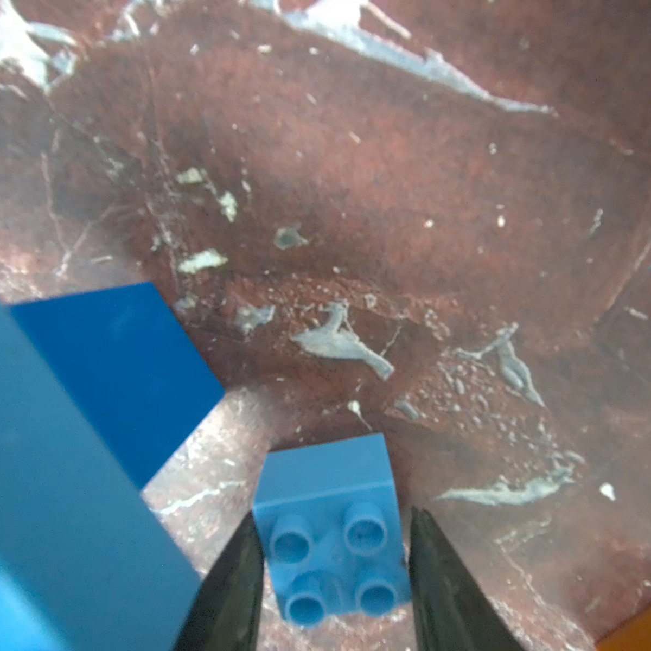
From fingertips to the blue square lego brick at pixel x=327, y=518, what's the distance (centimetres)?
2.0 centimetres in a straight line.
